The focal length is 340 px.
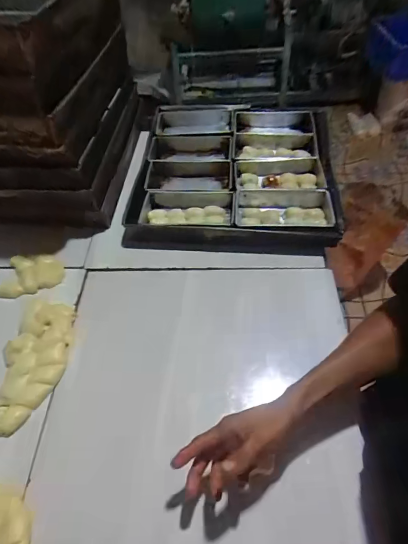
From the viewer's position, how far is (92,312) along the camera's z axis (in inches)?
30.21

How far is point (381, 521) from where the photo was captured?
0.416 m

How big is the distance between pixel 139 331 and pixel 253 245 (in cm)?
33.5

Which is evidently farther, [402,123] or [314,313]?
[402,123]

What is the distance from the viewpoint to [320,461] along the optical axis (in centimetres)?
59.8

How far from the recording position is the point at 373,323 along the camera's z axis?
18.03 inches

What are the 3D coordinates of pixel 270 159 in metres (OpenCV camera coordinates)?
(0.157, -0.266, 0.819)

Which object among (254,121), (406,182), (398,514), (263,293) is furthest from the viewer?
(406,182)

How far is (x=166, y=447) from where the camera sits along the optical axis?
2.738 feet

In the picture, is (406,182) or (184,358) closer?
(184,358)

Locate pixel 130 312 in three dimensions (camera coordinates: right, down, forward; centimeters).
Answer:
(-16.7, 9.3, 78.8)

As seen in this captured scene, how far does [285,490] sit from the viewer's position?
1.892ft

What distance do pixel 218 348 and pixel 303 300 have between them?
0.234m

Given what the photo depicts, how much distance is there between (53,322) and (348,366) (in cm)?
49.1

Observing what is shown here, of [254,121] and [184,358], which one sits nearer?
[184,358]

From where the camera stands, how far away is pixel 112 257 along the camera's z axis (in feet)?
2.379

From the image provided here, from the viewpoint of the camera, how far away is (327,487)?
1.889 feet

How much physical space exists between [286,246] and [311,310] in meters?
0.202

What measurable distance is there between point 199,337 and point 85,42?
2.260 feet

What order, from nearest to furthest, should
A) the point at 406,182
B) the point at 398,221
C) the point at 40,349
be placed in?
the point at 40,349 < the point at 398,221 < the point at 406,182

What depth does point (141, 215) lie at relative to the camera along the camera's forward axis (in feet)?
2.505

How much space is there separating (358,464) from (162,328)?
47.1 cm

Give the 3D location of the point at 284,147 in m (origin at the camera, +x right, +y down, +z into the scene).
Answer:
(0.201, -0.312, 0.864)
